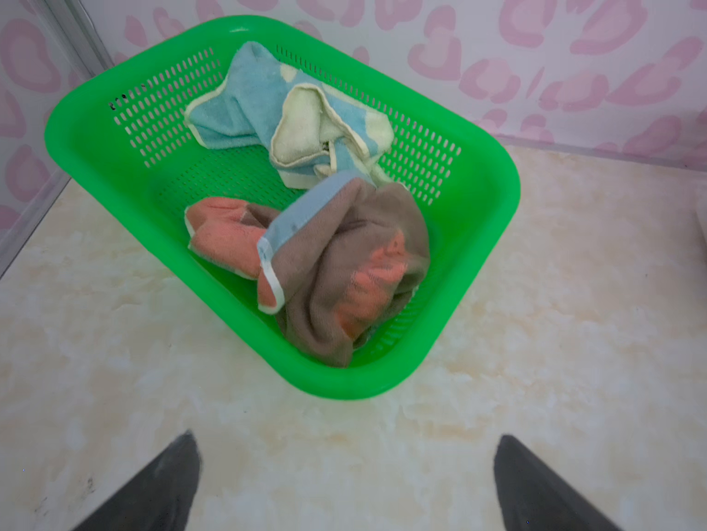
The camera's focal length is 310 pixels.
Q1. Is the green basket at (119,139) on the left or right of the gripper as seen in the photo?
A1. left

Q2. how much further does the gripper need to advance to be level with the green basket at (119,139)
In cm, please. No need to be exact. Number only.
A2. 28

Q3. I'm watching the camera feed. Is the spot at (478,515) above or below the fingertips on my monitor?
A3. below

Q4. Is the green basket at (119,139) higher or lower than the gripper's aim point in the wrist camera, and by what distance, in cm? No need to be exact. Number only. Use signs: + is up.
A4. 6

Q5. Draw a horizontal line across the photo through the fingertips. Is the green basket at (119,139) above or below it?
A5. above

